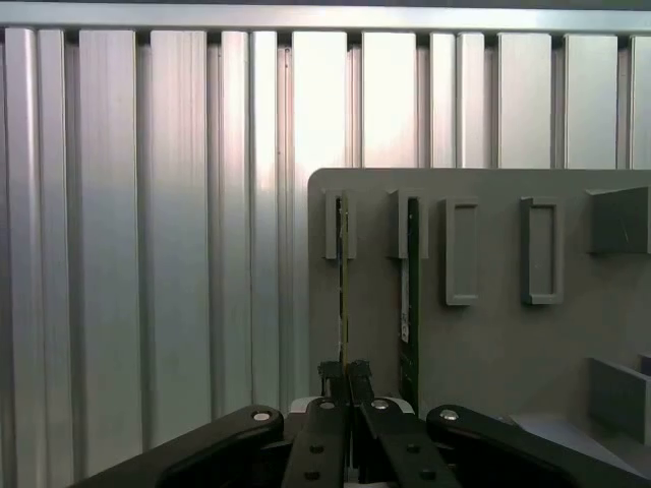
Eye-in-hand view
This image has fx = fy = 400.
straight-line distance the surface at (380, 55) to the surface at (481, 408) (centimeters) ... 21.0
the surface at (242, 345) depth value (centimeters) ... 23.0
camera depth of the surface at (267, 15) (centimeters) ... 22.7
the surface at (481, 408) observed depth (centimeters) ... 22.6
the surface at (224, 443) camera range (centimeters) ... 8.8
the surface at (152, 297) distance to camera (centimeters) ... 23.0
camera-to-surface at (567, 338) distance (centimeters) ... 22.7
the surface at (380, 55) z-depth (centimeters) ... 22.9
